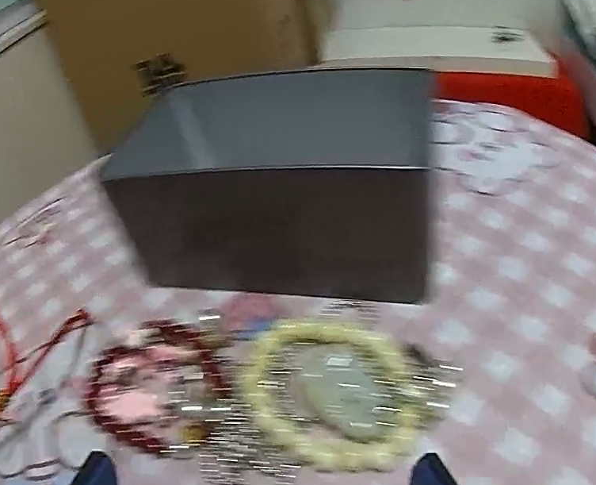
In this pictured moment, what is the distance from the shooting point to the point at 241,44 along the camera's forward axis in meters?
0.872

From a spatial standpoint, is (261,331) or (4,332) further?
(4,332)

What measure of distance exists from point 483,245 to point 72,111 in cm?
100.1

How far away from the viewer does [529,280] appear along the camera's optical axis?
0.662 ft

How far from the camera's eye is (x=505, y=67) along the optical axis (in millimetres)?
1176

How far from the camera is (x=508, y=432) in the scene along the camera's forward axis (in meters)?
0.152

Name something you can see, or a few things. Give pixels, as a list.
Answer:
- pale bracelet (331, 397)

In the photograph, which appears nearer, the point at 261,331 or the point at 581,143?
the point at 261,331

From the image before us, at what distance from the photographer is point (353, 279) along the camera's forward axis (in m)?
0.203

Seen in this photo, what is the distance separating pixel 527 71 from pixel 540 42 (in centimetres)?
33.4

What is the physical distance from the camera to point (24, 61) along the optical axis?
831 millimetres

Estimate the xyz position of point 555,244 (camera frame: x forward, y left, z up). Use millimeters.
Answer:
(216, -125, 4)

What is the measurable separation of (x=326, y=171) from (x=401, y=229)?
36 millimetres

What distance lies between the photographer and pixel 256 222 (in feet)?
0.636

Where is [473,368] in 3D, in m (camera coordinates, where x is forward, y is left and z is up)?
(0.175, -0.068, -0.046)

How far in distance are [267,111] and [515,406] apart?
0.157 metres

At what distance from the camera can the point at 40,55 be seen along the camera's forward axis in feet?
2.870
